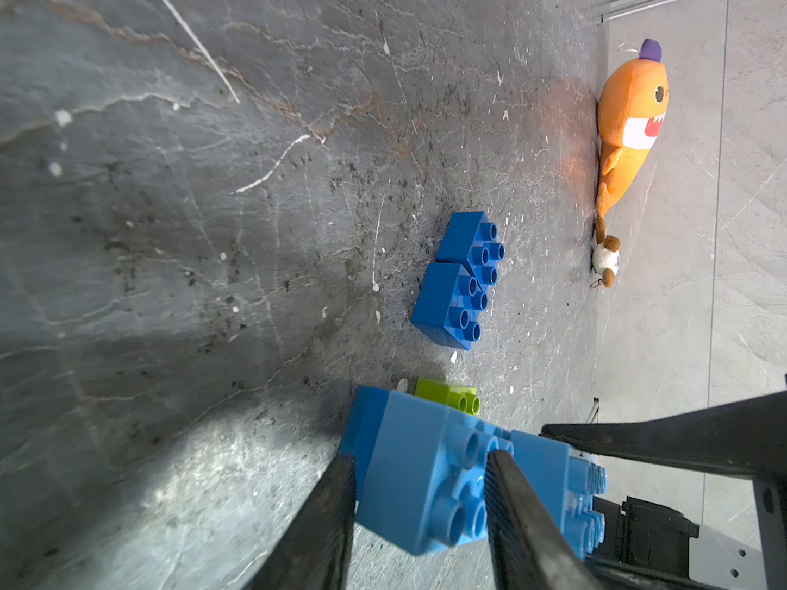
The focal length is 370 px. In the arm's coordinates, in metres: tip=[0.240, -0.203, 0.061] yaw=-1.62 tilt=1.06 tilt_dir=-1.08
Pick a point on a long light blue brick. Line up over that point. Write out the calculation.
Long light blue brick: at (409, 485)
Going straight down, the gripper lands at: (420, 477)
Gap right in the image ≈ -0.006 m
Gap up in the image ≈ 0.001 m
Image right, in the arm's axes = (cos(yaw), sin(yaw)) = (cos(-1.62), sin(-1.62)) = (-0.049, -0.999)
Image up, in the arm's axes = (-sin(yaw), cos(yaw)) = (0.999, -0.049)
Move = gap right · image right + gap up · image up = -0.006 · (-0.049, -0.999) + 0.001 · (0.999, -0.049) = (0.001, 0.006) m
Target = tip + move = (0.240, -0.203) + (0.001, 0.006) = (0.241, -0.197) m
Length of the move = √(0.001² + 0.006²) = 0.006 m
Already lined up (within 0.02 m)? 0.006 < 0.02, so yes
